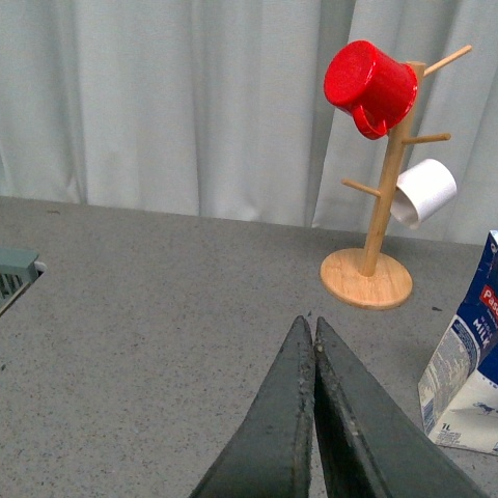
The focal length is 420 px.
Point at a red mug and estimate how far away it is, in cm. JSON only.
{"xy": [368, 85], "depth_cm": 38.9}
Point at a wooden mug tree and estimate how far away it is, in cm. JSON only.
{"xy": [364, 277], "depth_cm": 58.6}
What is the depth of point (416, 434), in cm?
6.5
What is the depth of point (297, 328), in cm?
9.1
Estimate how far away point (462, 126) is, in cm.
59.1
